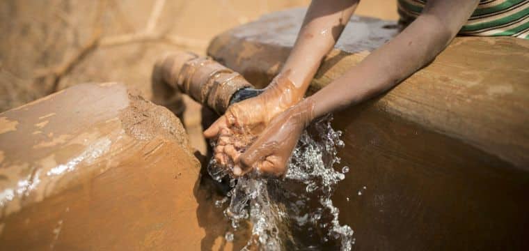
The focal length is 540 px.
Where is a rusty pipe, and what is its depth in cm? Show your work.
Pixel: (198, 81)
Opposite edges: (152, 72), (258, 93)
Apparent size = sqrt((258 - 152)^2 + (93 - 72)^2) = 108 px
Actual size ≈ 18.0 cm
Distance = focal length * actual size / apparent size = 540 * 18.0 / 108 = 90.0 cm
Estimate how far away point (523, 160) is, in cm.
59.5
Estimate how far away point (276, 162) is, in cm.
69.1
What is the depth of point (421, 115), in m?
0.67
